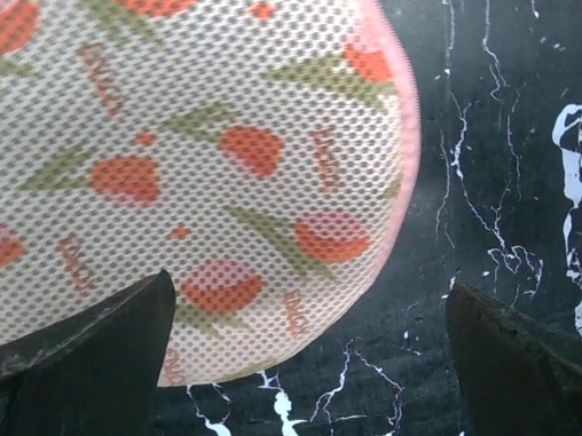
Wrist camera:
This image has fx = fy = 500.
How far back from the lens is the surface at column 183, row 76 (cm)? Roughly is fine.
Approx. 15 cm
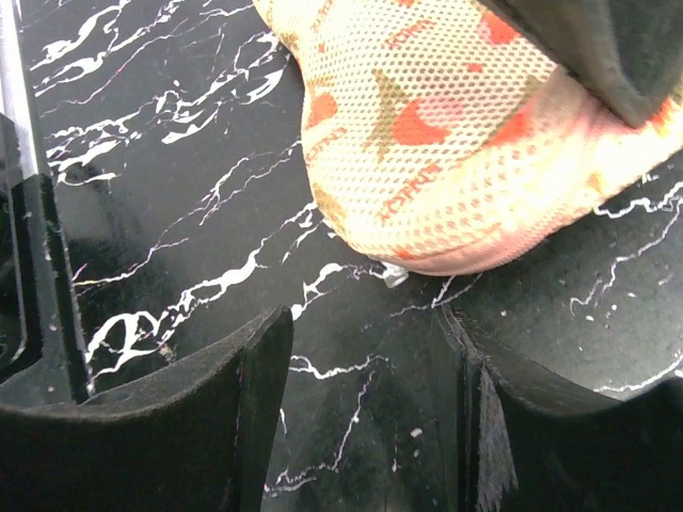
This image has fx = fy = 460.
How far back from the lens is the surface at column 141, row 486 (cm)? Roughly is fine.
Approx. 6 cm
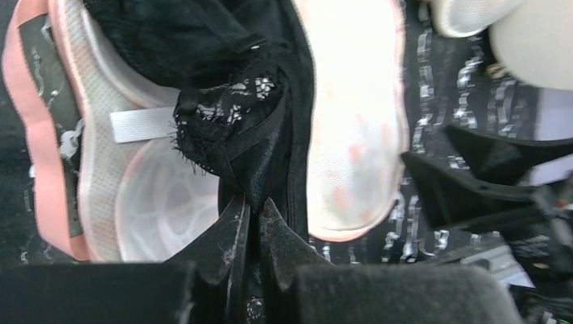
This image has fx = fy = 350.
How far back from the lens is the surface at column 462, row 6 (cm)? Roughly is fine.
Approx. 41 cm
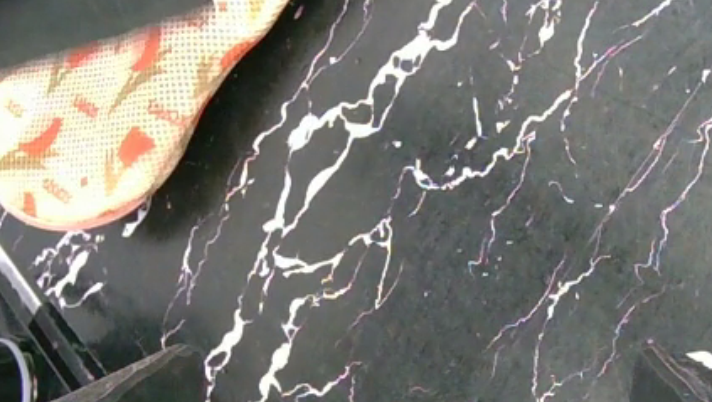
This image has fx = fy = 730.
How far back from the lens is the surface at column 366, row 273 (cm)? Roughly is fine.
Approx. 33 cm
